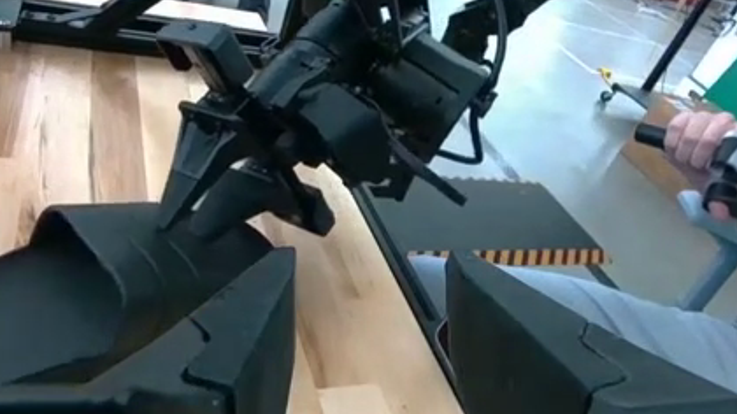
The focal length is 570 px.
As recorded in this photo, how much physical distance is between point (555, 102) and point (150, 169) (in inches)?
138.03

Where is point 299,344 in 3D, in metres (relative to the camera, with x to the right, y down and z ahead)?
(-0.047, 0.091, 0.381)

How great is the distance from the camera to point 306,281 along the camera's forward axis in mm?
429

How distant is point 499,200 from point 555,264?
341 mm

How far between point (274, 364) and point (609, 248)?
2586 mm

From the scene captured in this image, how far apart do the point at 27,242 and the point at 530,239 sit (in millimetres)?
2090

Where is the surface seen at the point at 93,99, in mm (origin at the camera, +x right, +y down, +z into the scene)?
(-264, -103, 523)

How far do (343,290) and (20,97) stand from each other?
341 mm

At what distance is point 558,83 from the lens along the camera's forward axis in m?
3.94

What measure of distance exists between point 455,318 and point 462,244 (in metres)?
2.02

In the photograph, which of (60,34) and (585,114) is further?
(585,114)

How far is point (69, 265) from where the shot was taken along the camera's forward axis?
0.32 meters

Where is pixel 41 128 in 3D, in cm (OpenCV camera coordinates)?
(-28.0, -6.6, 46.3)

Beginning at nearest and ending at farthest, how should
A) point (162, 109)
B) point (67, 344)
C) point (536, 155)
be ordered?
1. point (67, 344)
2. point (162, 109)
3. point (536, 155)

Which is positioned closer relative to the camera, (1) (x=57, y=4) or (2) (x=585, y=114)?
(1) (x=57, y=4)

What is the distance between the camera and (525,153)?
2909 millimetres

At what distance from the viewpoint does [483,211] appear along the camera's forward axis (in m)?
2.32

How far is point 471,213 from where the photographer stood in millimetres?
2279

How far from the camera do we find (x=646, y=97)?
3936mm

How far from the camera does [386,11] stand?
1.136 feet

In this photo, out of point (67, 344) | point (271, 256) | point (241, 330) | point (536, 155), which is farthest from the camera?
point (536, 155)

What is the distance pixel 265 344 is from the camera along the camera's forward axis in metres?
0.07
